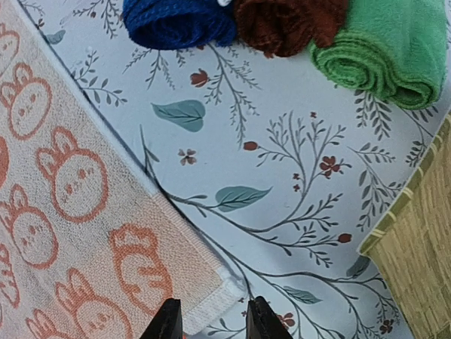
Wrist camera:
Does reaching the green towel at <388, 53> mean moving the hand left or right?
right
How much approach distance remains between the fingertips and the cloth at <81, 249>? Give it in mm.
58 millimetres ahead.
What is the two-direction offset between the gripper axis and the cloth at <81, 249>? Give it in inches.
To line the gripper up with the cloth at <81, 249> in its own frame, it should move 3.5 inches to the left and 0.9 inches down.
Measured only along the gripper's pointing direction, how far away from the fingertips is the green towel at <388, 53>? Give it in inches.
The green towel at <388, 53> is 1.9 inches ahead.
